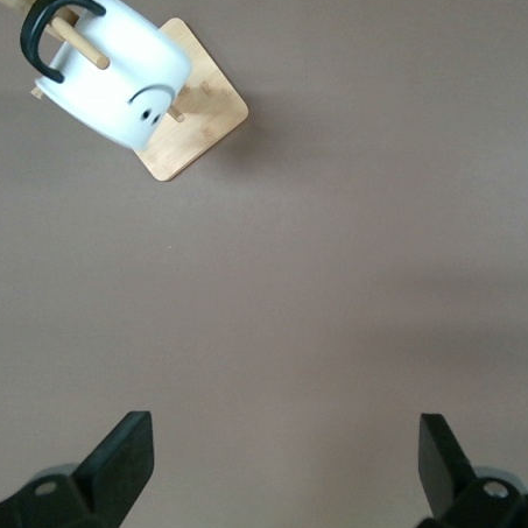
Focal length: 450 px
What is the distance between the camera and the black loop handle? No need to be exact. 307mm
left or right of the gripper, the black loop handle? left
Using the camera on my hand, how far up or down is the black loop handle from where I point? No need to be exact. 225mm up
